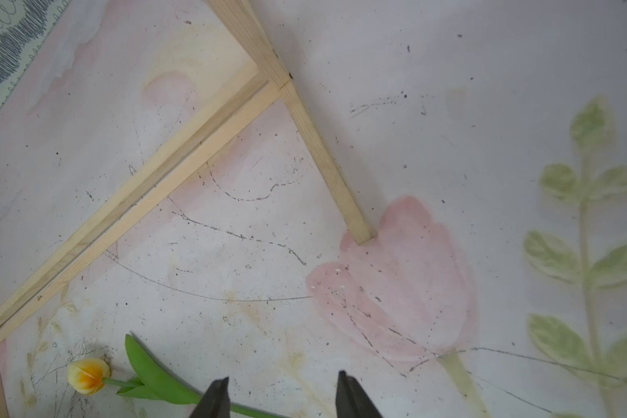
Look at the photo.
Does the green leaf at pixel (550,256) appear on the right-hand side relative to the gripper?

yes

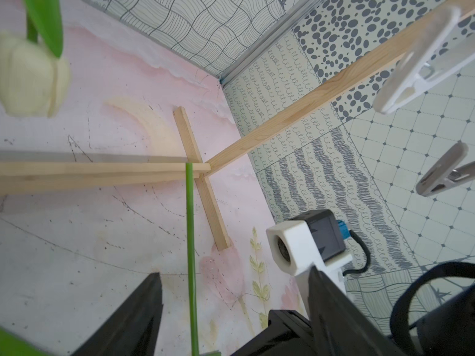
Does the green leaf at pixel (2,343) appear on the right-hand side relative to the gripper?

no

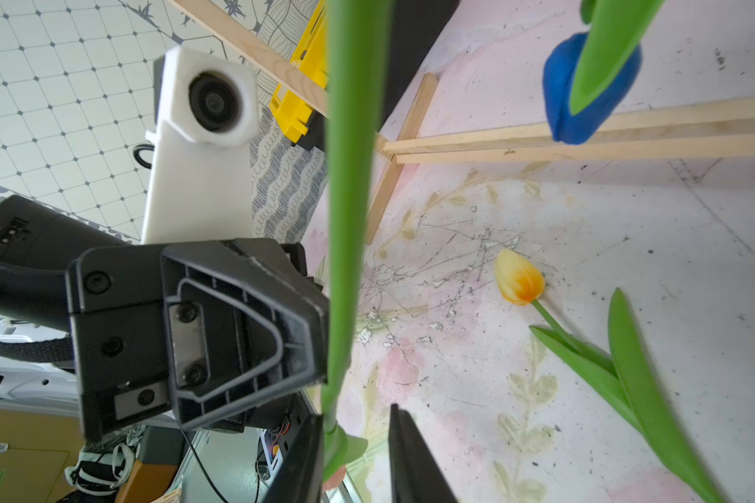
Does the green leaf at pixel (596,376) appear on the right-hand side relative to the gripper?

yes

